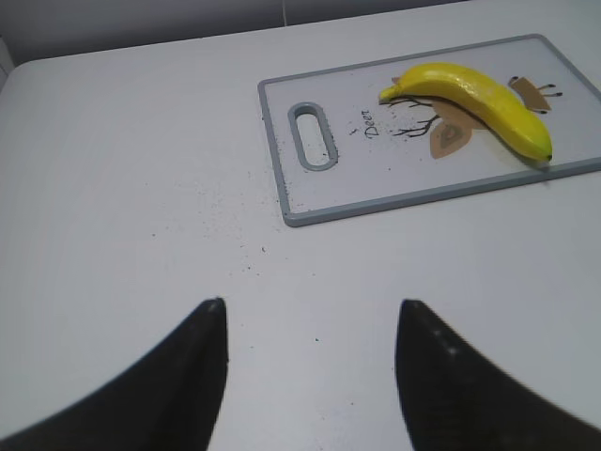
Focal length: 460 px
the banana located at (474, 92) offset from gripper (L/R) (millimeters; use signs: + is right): +173
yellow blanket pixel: No yellow blanket in this image
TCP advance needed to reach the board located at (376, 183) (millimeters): 329
